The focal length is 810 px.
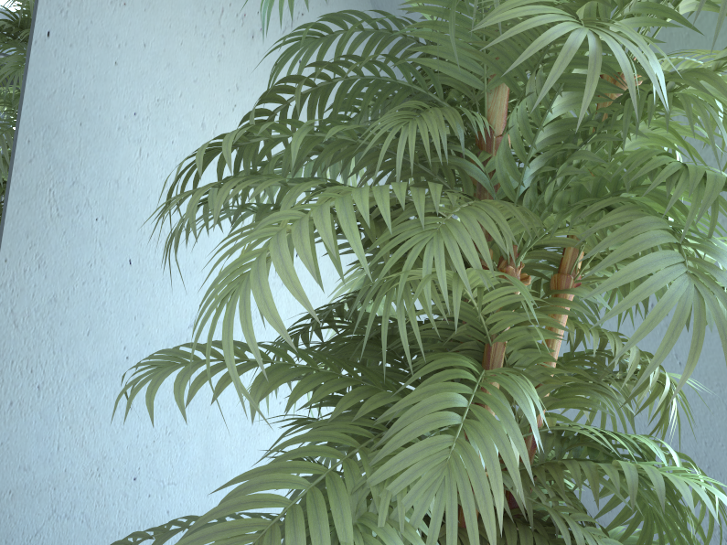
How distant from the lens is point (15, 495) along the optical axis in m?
1.76

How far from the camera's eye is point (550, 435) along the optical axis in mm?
1097

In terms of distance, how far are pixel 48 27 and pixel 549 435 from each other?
4.32 ft

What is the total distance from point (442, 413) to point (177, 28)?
1.37 m

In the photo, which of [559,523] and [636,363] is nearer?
[559,523]

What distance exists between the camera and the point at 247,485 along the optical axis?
30.1 inches

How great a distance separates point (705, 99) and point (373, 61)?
16.2 inches

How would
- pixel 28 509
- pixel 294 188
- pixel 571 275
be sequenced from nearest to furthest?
1. pixel 294 188
2. pixel 571 275
3. pixel 28 509

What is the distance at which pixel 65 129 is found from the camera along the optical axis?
5.68 ft

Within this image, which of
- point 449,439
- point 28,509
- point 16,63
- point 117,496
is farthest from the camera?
point 117,496

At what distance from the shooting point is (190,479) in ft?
6.61

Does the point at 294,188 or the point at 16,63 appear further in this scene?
the point at 16,63

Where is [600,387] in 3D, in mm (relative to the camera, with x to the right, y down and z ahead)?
(339, 164, 1188)

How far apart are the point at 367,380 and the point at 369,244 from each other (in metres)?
0.24

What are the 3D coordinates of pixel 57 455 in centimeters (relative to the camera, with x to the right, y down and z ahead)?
(-69, 41, 180)

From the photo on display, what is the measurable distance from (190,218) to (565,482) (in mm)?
679

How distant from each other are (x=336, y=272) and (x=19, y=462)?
36.2 inches

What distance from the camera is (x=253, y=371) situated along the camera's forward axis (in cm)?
209

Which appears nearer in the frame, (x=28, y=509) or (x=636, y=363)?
(x=636, y=363)

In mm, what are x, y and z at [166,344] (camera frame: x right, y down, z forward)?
(-473, 173, 1936)

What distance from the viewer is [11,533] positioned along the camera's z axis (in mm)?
1760

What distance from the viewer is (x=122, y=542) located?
1.04m

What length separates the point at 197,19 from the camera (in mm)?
1889
